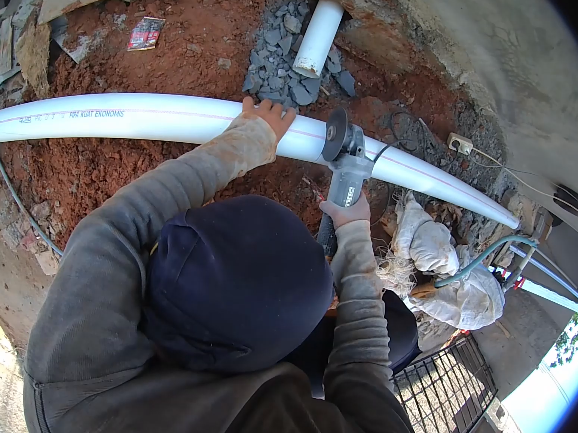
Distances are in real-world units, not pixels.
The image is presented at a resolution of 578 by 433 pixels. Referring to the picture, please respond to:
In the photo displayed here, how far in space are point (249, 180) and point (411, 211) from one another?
0.468 m

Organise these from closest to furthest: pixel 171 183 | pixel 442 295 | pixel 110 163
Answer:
pixel 171 183 < pixel 110 163 < pixel 442 295

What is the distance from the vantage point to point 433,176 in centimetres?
56.2

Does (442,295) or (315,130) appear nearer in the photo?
(315,130)

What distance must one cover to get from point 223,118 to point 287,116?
0.360 feet

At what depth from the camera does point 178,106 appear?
0.319m

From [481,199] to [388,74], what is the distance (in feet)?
2.221

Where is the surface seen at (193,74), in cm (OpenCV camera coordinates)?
(-22.9, -35.6, 45.6)

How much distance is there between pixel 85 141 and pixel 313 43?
69.6 centimetres

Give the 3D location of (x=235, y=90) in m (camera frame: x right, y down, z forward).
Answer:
(-0.142, -0.347, 0.554)

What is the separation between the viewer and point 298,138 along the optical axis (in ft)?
1.340

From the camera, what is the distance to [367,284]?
0.354 m

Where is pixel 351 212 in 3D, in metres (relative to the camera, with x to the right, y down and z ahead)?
(0.109, -0.007, 0.390)

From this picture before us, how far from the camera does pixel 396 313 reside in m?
0.418

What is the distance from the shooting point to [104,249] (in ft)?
0.503

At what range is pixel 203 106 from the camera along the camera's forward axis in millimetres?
333

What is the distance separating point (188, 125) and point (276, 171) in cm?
34.3

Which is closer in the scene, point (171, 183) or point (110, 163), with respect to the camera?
point (171, 183)

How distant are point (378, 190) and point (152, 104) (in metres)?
0.658

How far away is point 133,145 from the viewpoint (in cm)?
41.1

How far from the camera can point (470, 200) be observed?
2.350 ft

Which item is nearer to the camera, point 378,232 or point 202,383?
point 202,383

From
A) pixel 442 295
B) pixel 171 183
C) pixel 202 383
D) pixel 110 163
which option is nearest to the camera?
pixel 202 383
